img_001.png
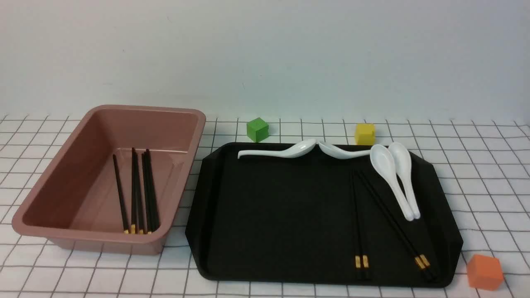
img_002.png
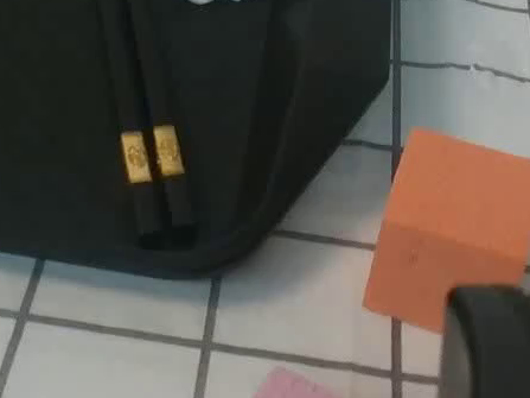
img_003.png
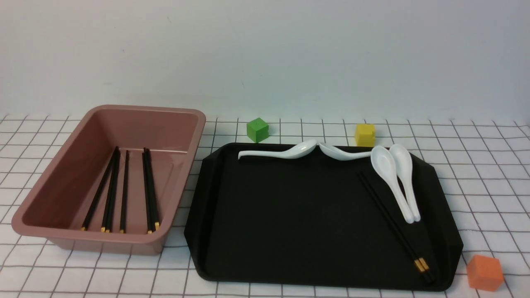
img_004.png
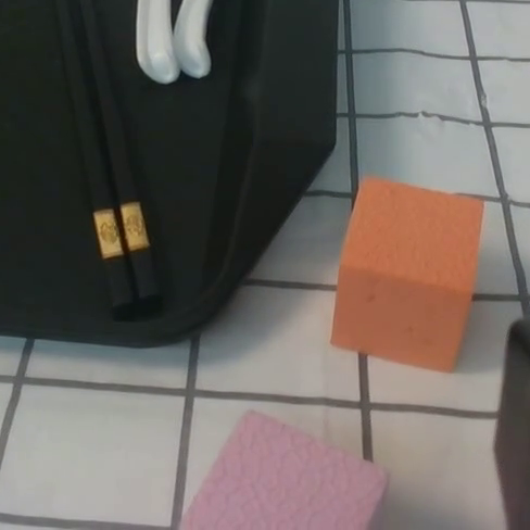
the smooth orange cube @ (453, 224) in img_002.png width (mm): 35
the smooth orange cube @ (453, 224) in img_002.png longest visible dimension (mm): 49
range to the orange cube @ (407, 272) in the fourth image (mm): 263
